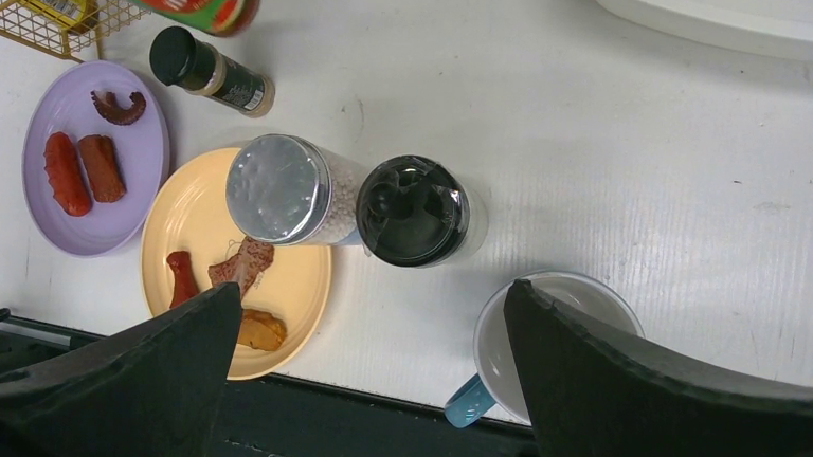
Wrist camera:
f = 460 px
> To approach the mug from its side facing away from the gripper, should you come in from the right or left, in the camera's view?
right
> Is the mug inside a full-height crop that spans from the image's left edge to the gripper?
no
